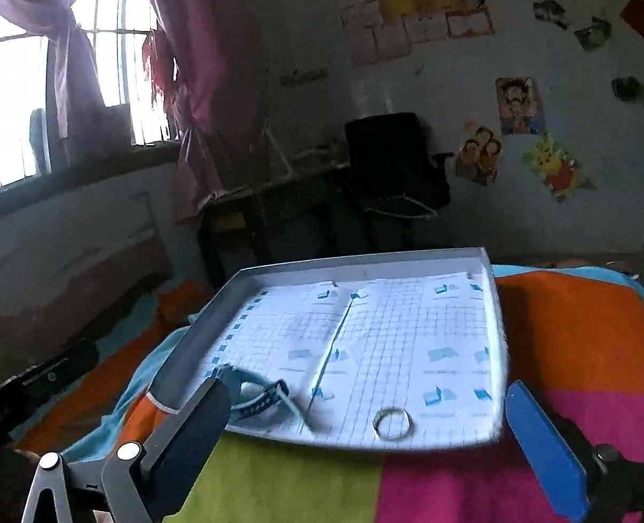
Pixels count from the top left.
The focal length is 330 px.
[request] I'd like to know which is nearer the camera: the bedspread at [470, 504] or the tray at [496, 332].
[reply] The bedspread
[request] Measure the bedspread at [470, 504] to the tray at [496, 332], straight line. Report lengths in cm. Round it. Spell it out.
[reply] Fourteen centimetres
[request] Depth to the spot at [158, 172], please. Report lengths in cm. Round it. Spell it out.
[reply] One hundred eighteen centimetres
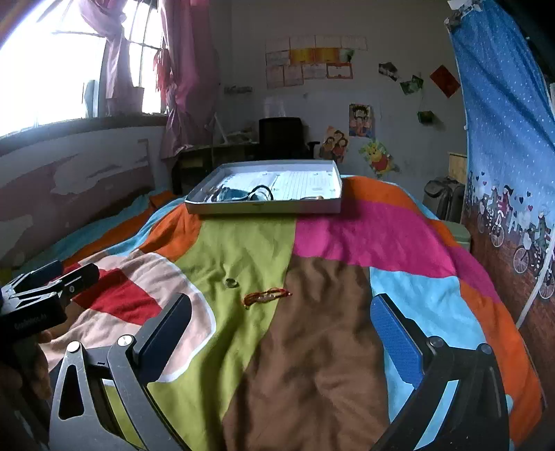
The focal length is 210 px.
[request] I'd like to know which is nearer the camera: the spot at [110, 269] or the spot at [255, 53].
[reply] The spot at [110, 269]
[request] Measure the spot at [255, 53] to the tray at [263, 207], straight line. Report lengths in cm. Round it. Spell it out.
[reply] Two hundred forty-seven centimetres
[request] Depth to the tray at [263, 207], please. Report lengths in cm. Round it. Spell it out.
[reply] Forty-two centimetres
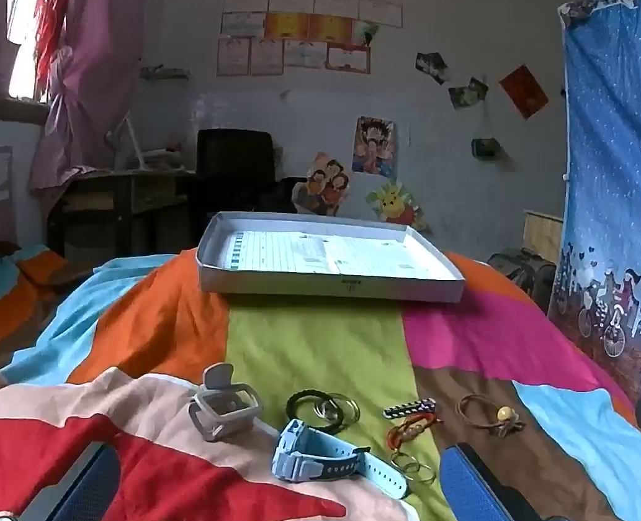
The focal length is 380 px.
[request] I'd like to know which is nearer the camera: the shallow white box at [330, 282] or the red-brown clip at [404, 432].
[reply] The red-brown clip
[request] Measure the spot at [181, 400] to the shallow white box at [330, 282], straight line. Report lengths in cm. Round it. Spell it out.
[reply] Twenty-two centimetres
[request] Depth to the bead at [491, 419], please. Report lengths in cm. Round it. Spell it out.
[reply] Thirty-five centimetres
